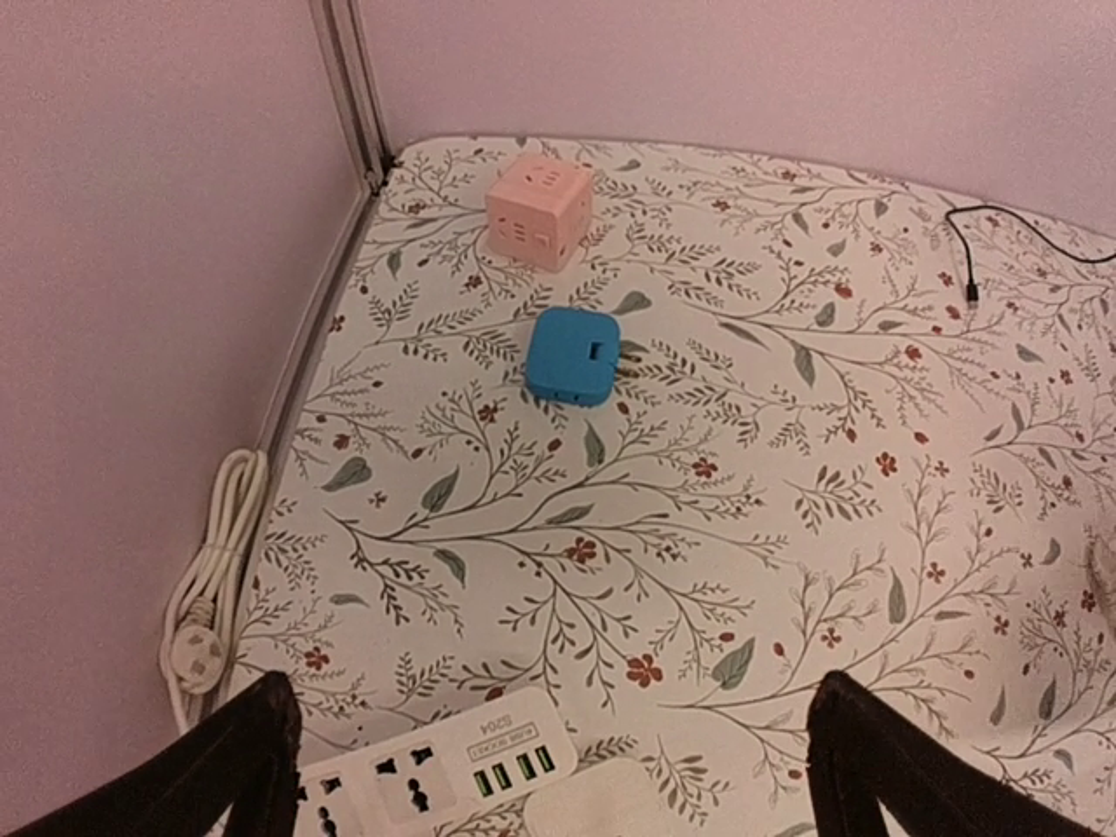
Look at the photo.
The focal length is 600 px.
How much is the distance from the pink cube at (541, 204) to the small blue block at (576, 344)?
(A) 0.100 m
(B) 0.051 m
(C) 0.026 m
(A) 0.100 m
Grasp planning: width of the small blue block at (576, 344)?
(A) 0.032 m
(B) 0.056 m
(B) 0.056 m
Depth reading at the small blue block at (576, 344)?
(A) 0.189 m
(B) 0.381 m
(C) 0.541 m
(D) 0.269 m
(B) 0.381 m
